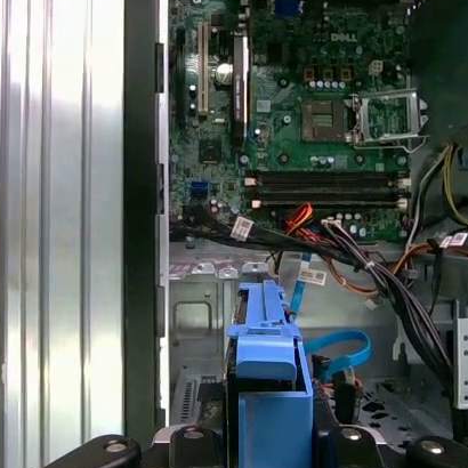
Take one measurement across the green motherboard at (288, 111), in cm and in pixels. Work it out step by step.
True span ≈ 20.6 cm
Edges: (284, 216), (293, 0)
Span in the image = √((293 − 284)² + (216 − 0)²) = 216 px
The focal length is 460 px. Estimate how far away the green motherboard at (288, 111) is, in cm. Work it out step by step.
Distance from the camera = focal length × true span ÷ span in the image = 460 × 20.6 ÷ 216 = 43.9 cm
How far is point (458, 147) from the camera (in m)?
0.454
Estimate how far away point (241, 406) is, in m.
0.124
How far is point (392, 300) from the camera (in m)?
0.372
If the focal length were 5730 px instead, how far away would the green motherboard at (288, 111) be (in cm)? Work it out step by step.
Distance from the camera = focal length × true span ÷ span in the image = 5730 × 20.6 ÷ 216 = 546.5 cm
